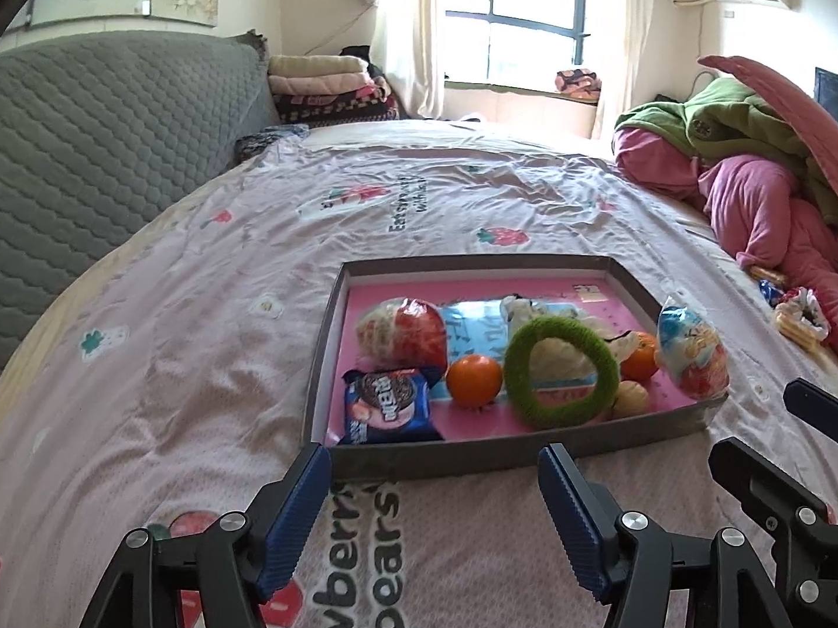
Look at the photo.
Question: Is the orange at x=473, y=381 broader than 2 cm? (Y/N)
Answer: Y

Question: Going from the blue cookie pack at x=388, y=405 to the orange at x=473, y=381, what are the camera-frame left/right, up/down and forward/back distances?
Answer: right 5.4 cm, then up 1.4 cm, then forward 1.6 cm

